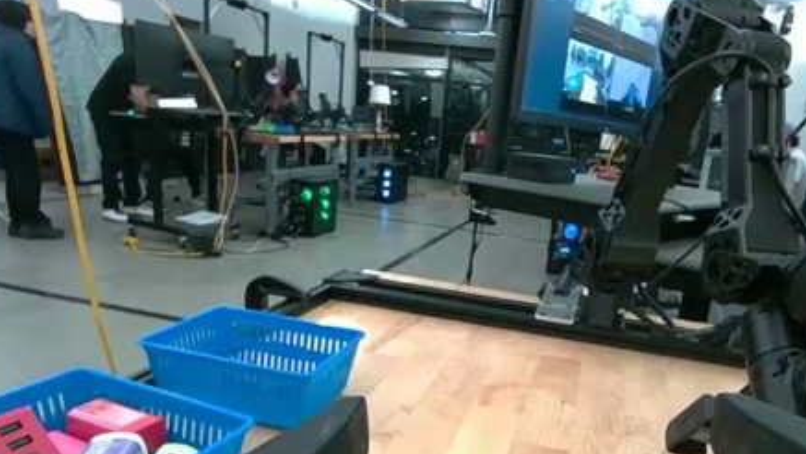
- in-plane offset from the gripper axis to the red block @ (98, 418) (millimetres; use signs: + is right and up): -249, -132
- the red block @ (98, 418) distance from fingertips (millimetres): 361
